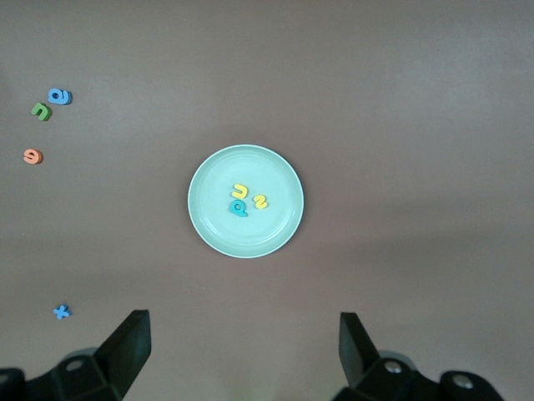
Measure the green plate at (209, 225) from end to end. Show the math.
True span: about 19.9 cm
Edges: (188, 201), (304, 201)
Span in pixels = 304 - 188 = 116 px
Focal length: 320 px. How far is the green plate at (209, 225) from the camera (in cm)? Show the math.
Distance from the camera = focal length * true span / span in pixels = 320 * 19.9 / 116 = 54.9 cm
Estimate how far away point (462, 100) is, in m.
0.546
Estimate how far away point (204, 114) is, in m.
0.551
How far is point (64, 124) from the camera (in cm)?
55.5
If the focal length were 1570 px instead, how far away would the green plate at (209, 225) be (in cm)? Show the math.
Distance from the camera = focal length * true span / span in pixels = 1570 * 19.9 / 116 = 269.3 cm
